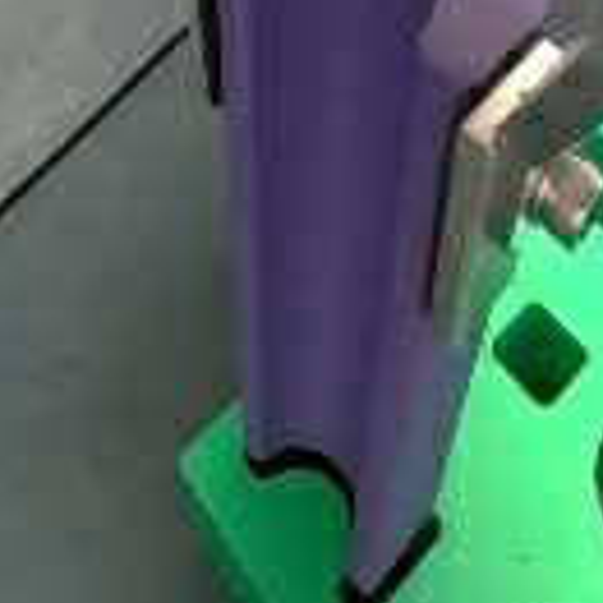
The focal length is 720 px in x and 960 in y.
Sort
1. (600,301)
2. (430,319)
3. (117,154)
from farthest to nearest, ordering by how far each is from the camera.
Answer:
(117,154)
(600,301)
(430,319)

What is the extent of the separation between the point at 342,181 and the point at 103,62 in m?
0.263

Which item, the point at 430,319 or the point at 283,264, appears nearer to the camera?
the point at 430,319

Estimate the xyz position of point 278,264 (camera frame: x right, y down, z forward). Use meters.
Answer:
(-0.006, -0.008, 0.197)

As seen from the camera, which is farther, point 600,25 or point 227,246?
point 227,246

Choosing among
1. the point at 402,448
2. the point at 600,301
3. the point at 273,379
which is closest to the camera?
the point at 402,448

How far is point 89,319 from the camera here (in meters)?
0.336

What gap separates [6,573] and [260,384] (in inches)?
5.28

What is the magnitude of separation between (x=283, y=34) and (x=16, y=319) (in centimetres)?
23.1

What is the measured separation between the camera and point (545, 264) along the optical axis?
0.280 meters

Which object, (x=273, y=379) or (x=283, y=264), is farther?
(x=273, y=379)

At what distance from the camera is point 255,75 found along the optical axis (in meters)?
0.157

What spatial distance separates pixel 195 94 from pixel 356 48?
269 millimetres

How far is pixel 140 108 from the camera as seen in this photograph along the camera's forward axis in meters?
0.403

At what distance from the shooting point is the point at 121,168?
1.251 feet

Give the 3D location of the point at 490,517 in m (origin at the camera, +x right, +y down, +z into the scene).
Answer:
(0.061, 0.053, 0.232)

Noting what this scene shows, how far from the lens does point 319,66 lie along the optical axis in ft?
0.519

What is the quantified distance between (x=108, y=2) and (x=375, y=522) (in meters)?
0.295

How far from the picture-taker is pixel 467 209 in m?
0.112

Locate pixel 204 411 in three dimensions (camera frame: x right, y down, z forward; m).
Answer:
(-0.042, 0.036, 0.312)

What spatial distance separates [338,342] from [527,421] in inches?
3.13

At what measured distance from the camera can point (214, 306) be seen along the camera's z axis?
338 millimetres

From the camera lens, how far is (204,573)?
279mm
